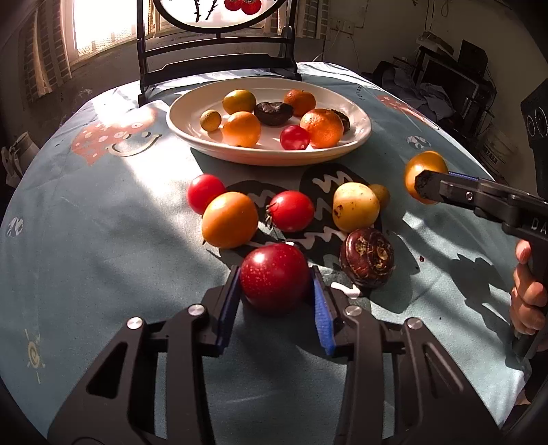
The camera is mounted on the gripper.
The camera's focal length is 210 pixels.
Tell me how much more distant the point at <431, 176> is than the point at <186, 320>.
~0.035 m
For the point at <294, 217> and the point at <319, 54>, which is farther from the camera?
the point at <319, 54>
Which has the larger distance to the camera, the point at <161, 195> or the point at <151, 272>?
the point at <161, 195>
